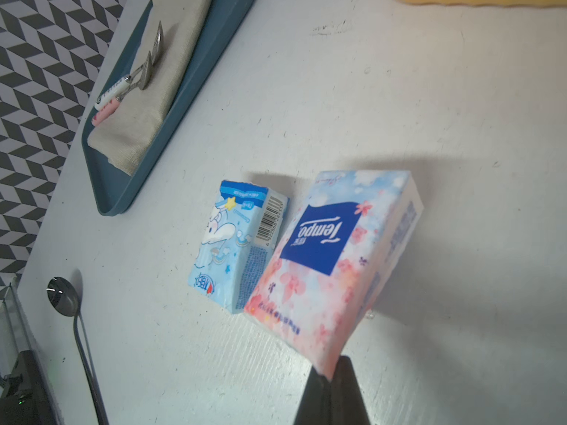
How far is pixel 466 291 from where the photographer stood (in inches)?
4.00

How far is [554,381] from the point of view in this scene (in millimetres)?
79

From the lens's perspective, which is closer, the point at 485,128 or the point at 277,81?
the point at 485,128

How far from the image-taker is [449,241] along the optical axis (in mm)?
110

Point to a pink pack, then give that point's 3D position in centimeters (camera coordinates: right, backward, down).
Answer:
[330,258], at (1.7, -8.5, 1.5)

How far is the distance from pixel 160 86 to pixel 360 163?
257 mm

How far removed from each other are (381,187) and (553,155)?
0.260ft

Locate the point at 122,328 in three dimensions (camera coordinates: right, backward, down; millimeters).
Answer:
(-156, -255, 107)

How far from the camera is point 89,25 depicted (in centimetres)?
52.7

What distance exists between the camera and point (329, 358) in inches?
2.76

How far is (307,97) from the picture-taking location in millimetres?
183

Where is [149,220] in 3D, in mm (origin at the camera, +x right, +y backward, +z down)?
(-138, -272, 9)

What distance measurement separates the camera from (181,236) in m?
0.23

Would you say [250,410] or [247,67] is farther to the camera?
[247,67]

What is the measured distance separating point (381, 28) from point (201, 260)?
184 mm

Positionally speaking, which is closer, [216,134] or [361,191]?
[361,191]

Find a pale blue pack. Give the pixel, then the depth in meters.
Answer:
[238, 244], 0.149 meters

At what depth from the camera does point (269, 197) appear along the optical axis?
0.494 feet

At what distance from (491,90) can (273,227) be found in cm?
13.4

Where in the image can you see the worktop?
[478, 148]
